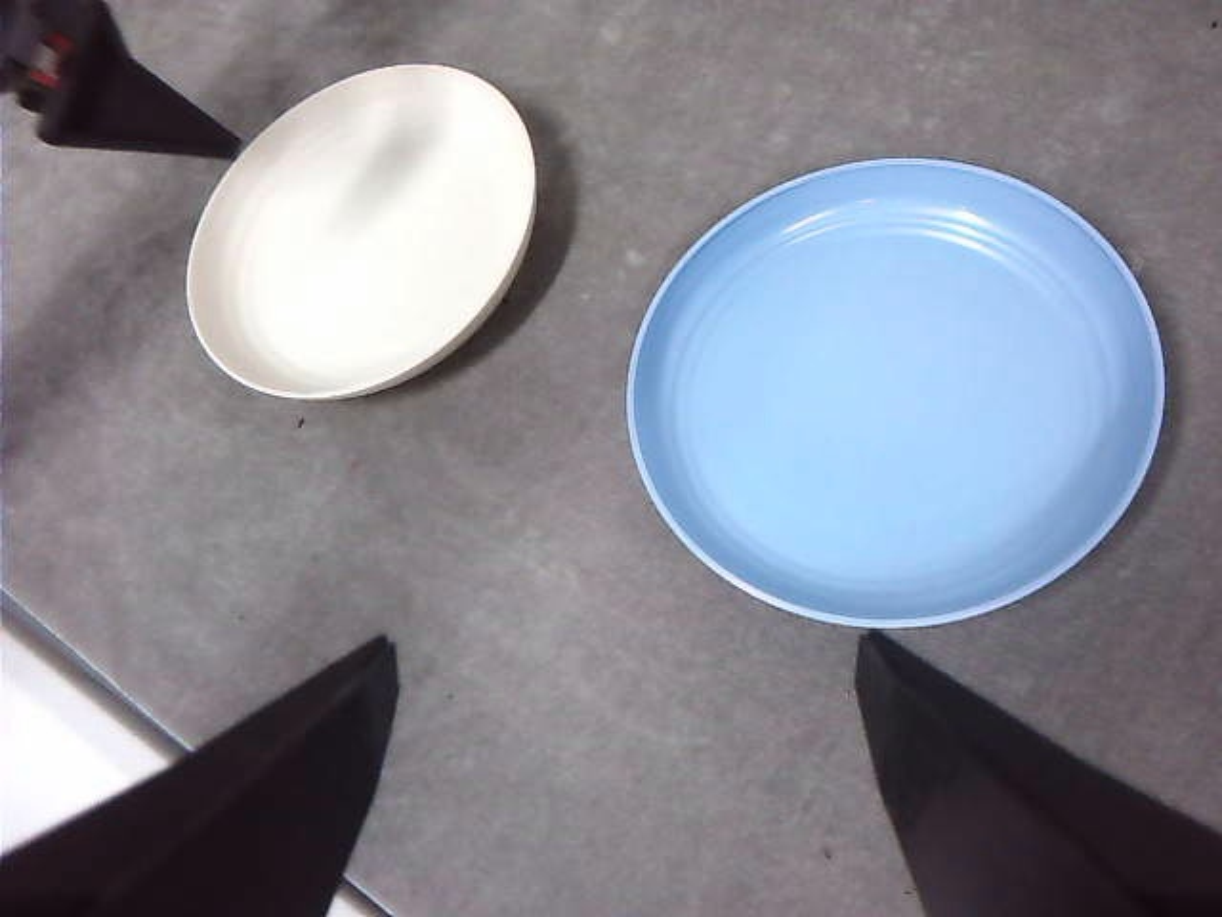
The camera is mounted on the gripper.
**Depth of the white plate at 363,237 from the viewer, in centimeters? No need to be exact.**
It's about 47 cm away.

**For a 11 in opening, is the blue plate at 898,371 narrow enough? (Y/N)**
Y

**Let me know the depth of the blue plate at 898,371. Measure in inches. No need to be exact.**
It's 14 in away.

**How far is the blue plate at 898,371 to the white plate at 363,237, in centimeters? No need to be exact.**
Close to 29 cm.

